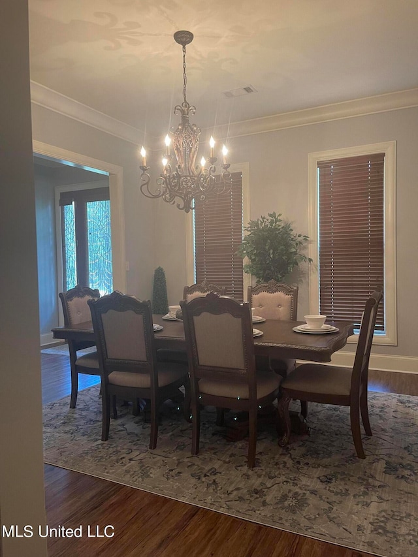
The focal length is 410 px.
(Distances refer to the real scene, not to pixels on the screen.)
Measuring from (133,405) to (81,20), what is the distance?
3.04 metres

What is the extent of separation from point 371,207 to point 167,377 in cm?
326

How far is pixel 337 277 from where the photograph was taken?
16.5ft

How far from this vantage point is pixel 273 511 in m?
2.10

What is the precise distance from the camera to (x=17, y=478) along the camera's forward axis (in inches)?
44.6

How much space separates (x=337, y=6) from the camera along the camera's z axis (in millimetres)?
2932

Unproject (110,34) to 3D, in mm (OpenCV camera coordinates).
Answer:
(-768, -1903, 3215)

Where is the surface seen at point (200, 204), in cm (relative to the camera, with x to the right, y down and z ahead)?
(-12, -105, 581)

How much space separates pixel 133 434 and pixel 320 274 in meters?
3.06

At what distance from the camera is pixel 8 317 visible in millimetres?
1112

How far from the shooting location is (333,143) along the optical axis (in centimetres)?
498

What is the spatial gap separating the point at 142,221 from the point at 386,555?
4828 millimetres

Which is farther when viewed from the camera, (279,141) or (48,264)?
(48,264)

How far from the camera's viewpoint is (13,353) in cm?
112

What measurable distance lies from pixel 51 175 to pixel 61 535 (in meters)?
6.48

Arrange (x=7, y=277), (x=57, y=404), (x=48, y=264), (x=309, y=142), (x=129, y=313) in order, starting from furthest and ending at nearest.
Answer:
(x=48, y=264) → (x=309, y=142) → (x=57, y=404) → (x=129, y=313) → (x=7, y=277)

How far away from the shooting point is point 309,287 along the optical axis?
203 inches

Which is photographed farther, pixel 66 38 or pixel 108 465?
pixel 66 38

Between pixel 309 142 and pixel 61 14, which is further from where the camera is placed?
pixel 309 142

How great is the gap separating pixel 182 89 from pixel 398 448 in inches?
148

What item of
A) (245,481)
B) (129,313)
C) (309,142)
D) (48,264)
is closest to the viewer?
(245,481)

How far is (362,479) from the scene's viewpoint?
2389 millimetres

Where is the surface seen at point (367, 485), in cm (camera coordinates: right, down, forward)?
(89, 117, 232)
